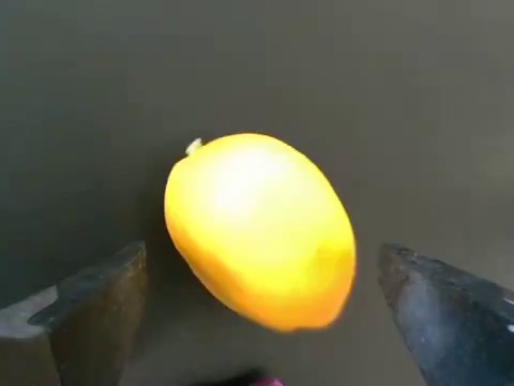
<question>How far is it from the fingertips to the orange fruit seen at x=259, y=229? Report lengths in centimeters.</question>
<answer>~1.4 centimeters</answer>
